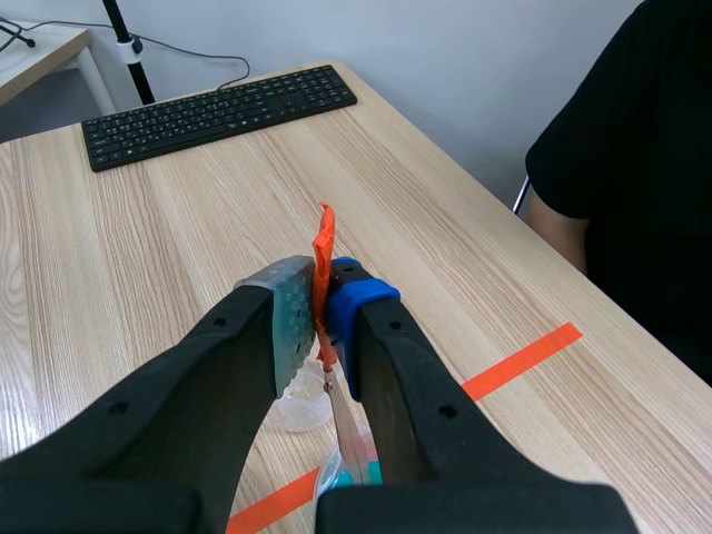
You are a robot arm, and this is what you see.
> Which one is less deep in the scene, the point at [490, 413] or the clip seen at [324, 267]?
the clip seen at [324, 267]
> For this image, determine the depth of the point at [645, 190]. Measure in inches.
about 18.9 inches
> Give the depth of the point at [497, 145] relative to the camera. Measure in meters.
about 0.906 meters
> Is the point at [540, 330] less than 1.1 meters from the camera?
yep
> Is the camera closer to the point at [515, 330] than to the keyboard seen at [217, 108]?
yep
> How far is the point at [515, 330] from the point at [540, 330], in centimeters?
about 2.7 centimeters
